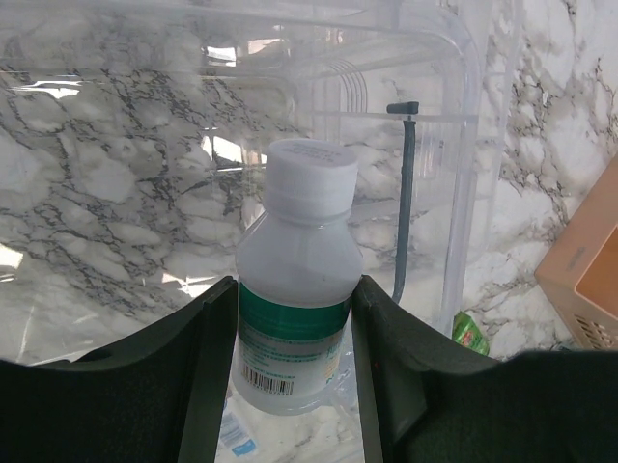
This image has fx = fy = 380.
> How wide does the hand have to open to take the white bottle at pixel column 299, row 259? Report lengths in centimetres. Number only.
4.0
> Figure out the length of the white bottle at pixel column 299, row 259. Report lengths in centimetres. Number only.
10.0
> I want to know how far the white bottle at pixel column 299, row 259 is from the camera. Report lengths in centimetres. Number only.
11.7
